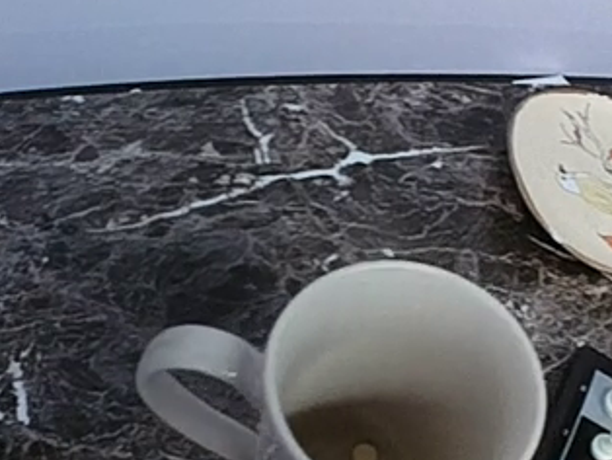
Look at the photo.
Is the spot at <32, 425> further away from the camera than the spot at <240, 84>?
no
So how far away from us is the spot at <336, 121> in this picture in meters?
0.495 m
closer one? the spot at <499, 414> / the spot at <492, 108>
the spot at <499, 414>
Distance between the spot at <492, 108> and the spot at <499, 414> please
I need it in meters.
0.358 m
What's the range from the camera to the spot at <379, 421> in meters?
0.297 m
is the spot at <184, 195> closer than 0.9 m to the camera
yes
